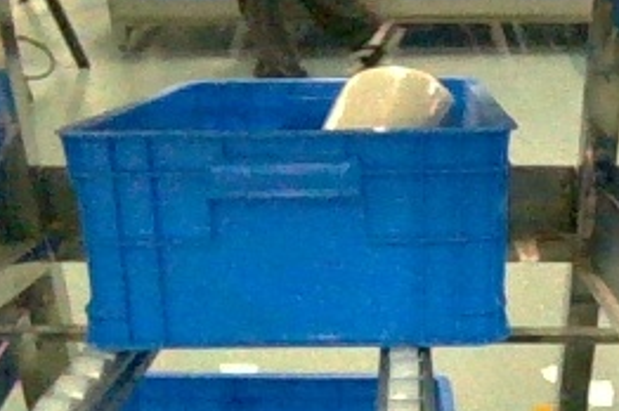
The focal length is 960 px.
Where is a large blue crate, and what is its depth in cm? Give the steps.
Position in the image: (244, 225)
Endpoints: (85, 216), (507, 210)
Size in the image = sqrt((507 - 85)**2 + (216 - 210)**2) = 422 px
Actual size ~ 29.8 cm
Distance from the camera = focal length * actual size / size in the image = 960 * 29.8 / 422 = 67.8 cm
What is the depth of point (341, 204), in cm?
67.0
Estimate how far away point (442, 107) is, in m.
0.944
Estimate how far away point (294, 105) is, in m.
1.022
